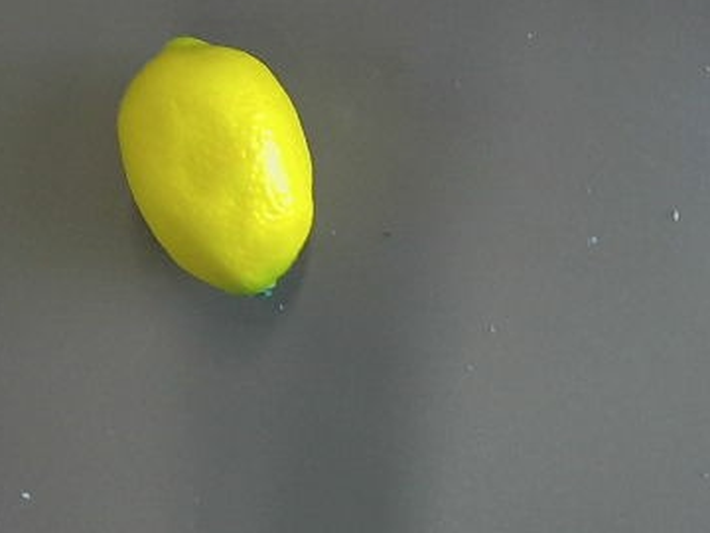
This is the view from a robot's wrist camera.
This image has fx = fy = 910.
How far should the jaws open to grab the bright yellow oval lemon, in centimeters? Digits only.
6.2
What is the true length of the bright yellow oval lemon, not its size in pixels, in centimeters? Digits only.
9.2
